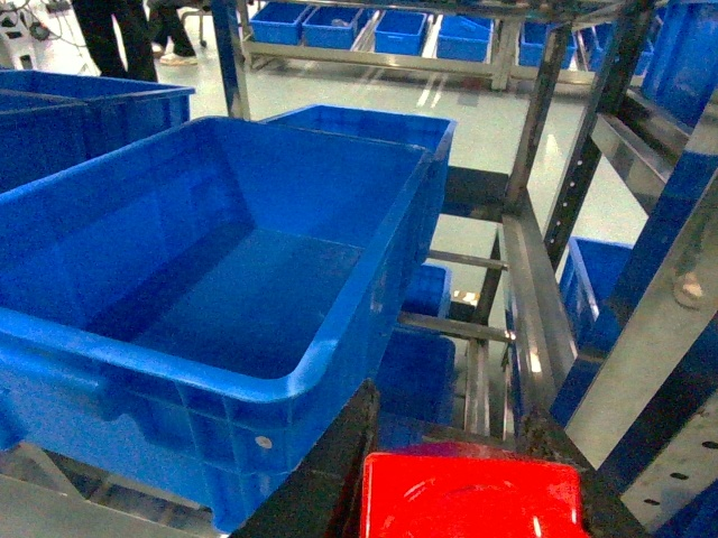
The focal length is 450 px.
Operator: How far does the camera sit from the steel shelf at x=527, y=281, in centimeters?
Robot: 74.0 cm
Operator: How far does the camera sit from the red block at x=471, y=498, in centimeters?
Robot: 6.1 cm
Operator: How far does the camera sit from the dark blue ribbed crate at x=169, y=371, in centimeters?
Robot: 21.9 cm
